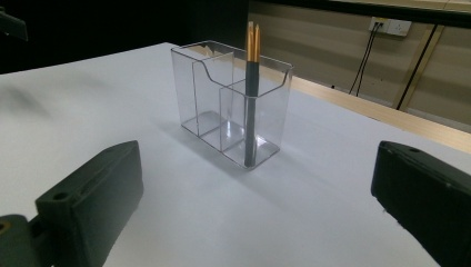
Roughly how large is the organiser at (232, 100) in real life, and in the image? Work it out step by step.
Real size: about 12.6 cm
Opposite edges: (229, 158), (232, 46)
Size in the image = sqrt((232 - 229)^2 + (158 - 46)^2) = 112 px
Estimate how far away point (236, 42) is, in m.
1.422
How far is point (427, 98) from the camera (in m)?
1.212
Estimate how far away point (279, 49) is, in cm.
165.6
